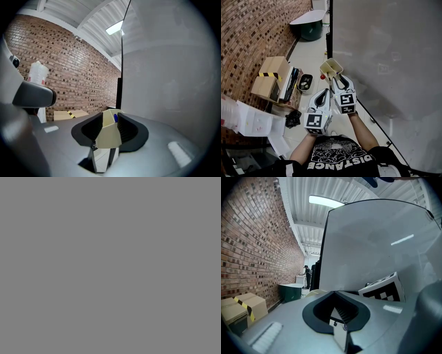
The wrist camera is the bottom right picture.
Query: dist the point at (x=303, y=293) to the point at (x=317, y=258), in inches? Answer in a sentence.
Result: The Euclidean distance from the point at (x=303, y=293) to the point at (x=317, y=258) measures 94.4 in.
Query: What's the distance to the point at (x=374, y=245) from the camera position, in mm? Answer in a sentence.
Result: The range from the camera to the point at (x=374, y=245) is 216 mm.
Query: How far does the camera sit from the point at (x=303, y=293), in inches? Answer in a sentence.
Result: From where the picture was taken, the point at (x=303, y=293) is about 94.8 in away.
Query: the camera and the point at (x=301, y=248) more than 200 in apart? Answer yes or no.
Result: no
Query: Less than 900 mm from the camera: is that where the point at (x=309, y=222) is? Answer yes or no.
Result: no
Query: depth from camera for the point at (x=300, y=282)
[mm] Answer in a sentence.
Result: Looking through the camera, the point at (x=300, y=282) is about 2701 mm away.
